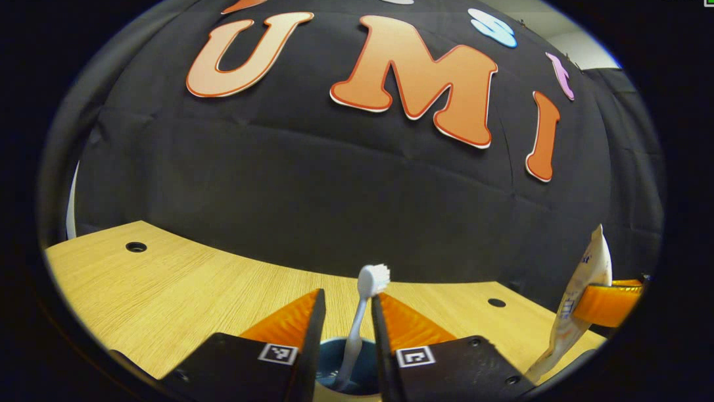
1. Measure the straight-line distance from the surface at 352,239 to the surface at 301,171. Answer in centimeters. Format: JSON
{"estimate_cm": 18.8}
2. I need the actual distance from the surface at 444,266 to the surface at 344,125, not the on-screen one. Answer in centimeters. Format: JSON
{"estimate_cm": 44.4}
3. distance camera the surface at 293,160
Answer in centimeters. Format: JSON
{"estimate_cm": 37.8}
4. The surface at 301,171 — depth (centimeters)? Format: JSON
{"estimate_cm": 38.5}
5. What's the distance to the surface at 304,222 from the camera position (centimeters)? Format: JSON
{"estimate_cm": 41.1}
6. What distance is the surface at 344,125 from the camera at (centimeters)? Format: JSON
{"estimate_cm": 37.2}
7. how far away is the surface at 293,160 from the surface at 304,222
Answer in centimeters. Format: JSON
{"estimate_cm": 13.9}
